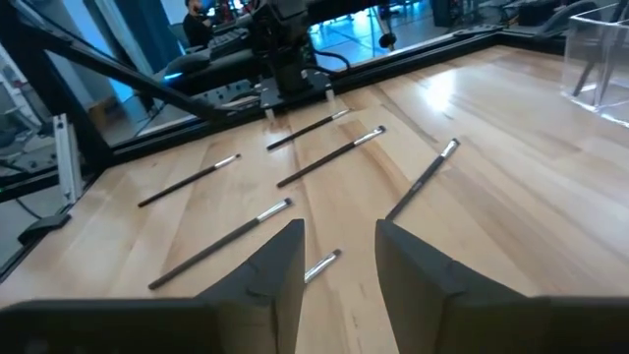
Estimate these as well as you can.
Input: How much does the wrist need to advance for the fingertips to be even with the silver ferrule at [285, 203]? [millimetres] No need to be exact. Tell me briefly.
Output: 183 millimeters more.
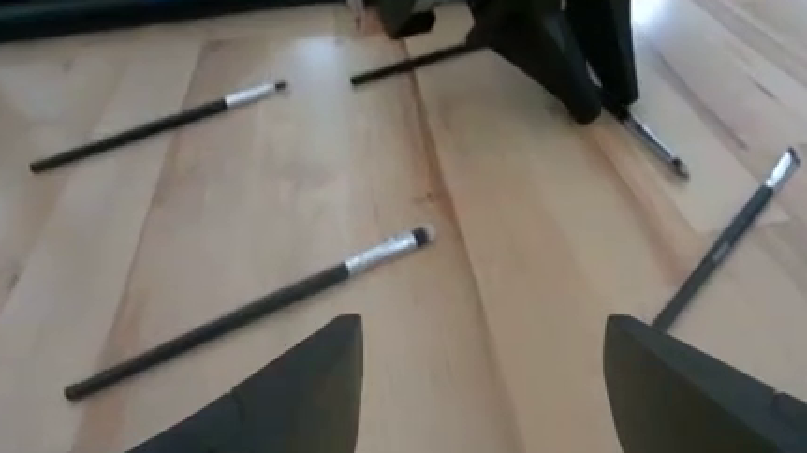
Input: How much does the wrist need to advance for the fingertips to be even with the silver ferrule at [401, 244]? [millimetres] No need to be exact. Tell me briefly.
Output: 135 millimeters more.
